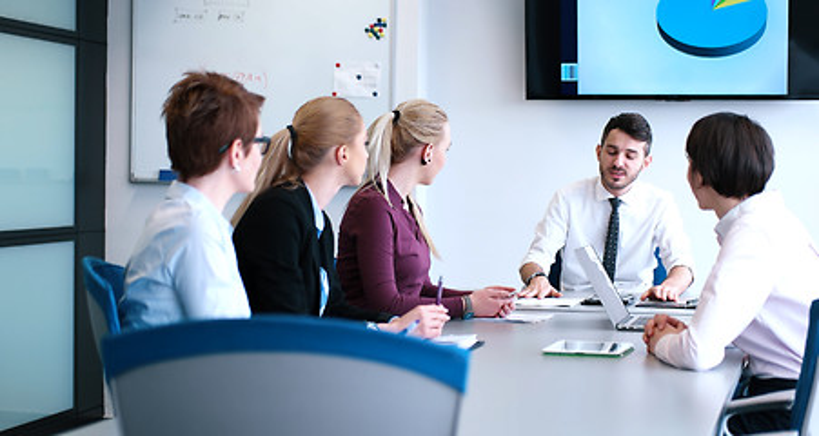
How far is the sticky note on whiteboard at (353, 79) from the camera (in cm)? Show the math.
Opposite edges: (332, 79), (380, 79)
True size ≈ 23.5 cm
Size in pixels = 380 - 332 = 48 px
Focal length ≈ 950 px
Depth = focal length · true size / size in pixels = 950 · 23.5 / 48 = 465.1 cm
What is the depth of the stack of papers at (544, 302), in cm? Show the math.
Opposite edges: (515, 303), (581, 303)
True size ≈ 22.6 cm
Size in pixels = 581 - 515 = 66 px
Depth = focal length · true size / size in pixels = 950 · 22.6 / 66 = 325.3 cm
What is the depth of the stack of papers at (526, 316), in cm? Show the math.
Opposite edges: (503, 317), (550, 319)
True size ≈ 14.7 cm
Size in pixels = √((550 - 503)² + (319 - 317)²) = 47 px
Depth = focal length · true size / size in pixels = 950 · 14.7 / 47 = 297.1 cm
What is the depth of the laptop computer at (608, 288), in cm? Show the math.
Opposite edges: (576, 249), (644, 326)
True size ≈ 29.7 cm
Size in pixels = √((644 - 576)² + (326 - 249)²) = 103 px
Depth = focal length · true size / size in pixels = 950 · 29.7 / 103 = 273.9 cm
